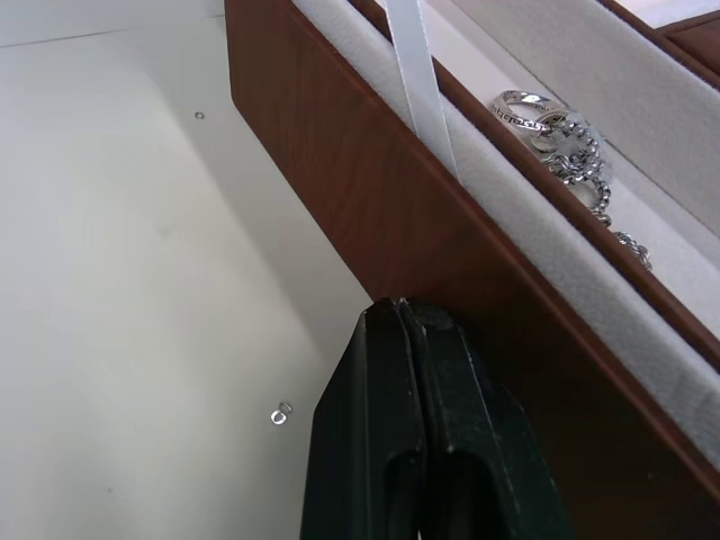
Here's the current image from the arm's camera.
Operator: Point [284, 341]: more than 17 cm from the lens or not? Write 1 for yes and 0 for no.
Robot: 0
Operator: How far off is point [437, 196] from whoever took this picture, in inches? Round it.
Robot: 3 in
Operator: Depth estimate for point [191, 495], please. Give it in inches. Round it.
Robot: 4 in
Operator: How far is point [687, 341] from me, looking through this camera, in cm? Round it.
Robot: 6 cm
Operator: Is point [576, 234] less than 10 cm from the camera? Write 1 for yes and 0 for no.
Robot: 1
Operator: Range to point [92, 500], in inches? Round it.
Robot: 3 in
